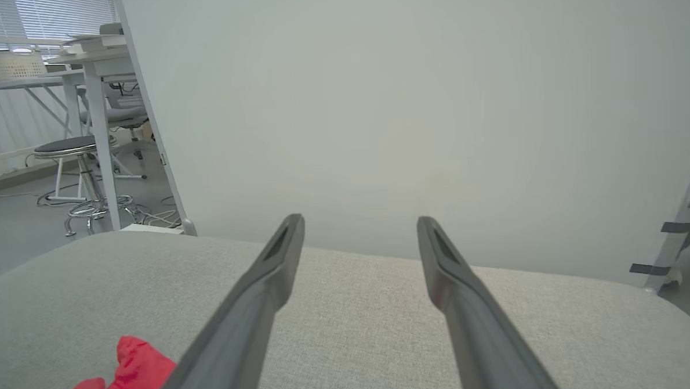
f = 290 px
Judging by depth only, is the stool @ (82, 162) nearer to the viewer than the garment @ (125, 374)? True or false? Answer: False
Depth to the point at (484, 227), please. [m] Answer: Approximately 0.592 m
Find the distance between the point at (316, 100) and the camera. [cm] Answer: Approximately 61.0 cm
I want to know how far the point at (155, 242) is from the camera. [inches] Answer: Approximately 21.7 in
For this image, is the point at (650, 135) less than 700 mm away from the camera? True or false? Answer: True
